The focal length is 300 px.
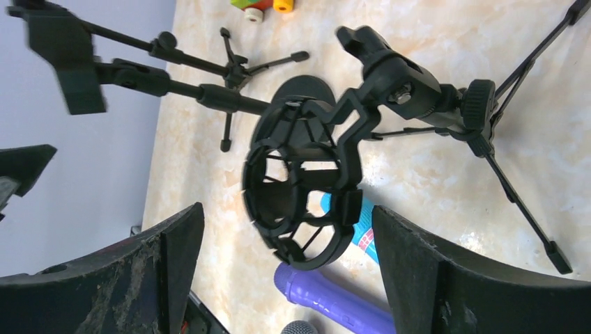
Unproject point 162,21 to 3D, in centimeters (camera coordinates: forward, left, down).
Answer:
(70.3, 31.5, -34.9)

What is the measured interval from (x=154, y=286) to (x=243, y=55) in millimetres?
459

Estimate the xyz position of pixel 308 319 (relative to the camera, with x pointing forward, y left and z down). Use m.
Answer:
(0.382, -0.016, 0.192)

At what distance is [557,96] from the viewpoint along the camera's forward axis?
0.742 feet

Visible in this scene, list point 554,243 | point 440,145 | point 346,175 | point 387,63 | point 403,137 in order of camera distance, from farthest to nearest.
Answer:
point 403,137 → point 440,145 → point 554,243 → point 346,175 → point 387,63

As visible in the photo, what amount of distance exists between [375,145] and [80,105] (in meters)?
0.27

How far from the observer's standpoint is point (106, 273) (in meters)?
0.07

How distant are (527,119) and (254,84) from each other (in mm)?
354

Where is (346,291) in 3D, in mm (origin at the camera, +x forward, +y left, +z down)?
(323, -55, 132)

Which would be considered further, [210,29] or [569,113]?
[210,29]

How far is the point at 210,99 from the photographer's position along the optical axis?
290mm

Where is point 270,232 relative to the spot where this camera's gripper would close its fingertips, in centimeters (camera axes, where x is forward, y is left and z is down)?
(1.3, 1.0, 1.4)

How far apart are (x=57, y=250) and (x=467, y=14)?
879 millimetres

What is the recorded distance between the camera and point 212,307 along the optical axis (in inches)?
20.81

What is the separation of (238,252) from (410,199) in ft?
0.97

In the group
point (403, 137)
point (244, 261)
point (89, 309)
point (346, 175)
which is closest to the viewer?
point (89, 309)

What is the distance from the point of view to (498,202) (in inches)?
9.81

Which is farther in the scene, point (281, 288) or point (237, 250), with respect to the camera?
point (237, 250)

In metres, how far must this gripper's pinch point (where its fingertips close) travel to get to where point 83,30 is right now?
0.18

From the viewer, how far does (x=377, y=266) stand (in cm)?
32.1

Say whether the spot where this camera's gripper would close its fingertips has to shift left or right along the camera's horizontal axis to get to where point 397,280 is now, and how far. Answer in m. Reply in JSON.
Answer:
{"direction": "right", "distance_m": 0.042}

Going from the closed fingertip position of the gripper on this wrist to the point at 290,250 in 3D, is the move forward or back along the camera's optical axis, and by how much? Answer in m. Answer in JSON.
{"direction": "forward", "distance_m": 0.028}

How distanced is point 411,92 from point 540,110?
0.18 meters

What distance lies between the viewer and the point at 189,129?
0.60 metres

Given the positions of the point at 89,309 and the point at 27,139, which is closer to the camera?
the point at 89,309

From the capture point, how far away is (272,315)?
1.399ft

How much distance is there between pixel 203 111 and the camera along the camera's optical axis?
1.876ft
